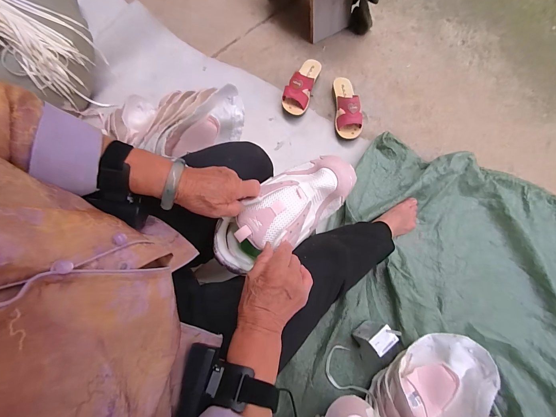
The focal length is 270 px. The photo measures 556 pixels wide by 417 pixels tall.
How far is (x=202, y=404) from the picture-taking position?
0.277m

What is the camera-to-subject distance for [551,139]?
2.819ft

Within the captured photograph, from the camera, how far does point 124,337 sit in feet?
0.759

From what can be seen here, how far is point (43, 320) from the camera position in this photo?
7.15 inches

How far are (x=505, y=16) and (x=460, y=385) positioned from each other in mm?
1328

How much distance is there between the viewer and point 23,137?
27.1 centimetres

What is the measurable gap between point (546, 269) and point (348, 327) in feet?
1.792

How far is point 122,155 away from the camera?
311 millimetres

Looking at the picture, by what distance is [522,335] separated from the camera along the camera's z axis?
67.3 centimetres

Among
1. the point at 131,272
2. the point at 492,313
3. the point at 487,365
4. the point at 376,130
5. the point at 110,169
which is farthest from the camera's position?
the point at 376,130

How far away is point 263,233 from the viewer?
0.392m

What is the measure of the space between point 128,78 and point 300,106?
61.1 centimetres

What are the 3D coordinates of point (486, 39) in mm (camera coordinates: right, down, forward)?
(789, -638, 992)

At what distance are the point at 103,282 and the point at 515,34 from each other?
1504 mm

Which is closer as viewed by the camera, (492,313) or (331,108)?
(492,313)

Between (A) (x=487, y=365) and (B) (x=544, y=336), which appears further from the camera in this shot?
(B) (x=544, y=336)

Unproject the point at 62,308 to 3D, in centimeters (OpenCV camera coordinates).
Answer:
(-14.7, 6.8, 19.3)

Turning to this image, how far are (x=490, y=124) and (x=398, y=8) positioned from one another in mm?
581

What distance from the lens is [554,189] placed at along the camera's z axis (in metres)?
0.824

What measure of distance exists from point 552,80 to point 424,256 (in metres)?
0.842

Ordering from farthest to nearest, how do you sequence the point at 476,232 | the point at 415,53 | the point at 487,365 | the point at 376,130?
the point at 415,53
the point at 376,130
the point at 476,232
the point at 487,365

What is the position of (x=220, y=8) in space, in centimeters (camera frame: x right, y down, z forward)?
(-21.7, -76.3, 104.2)
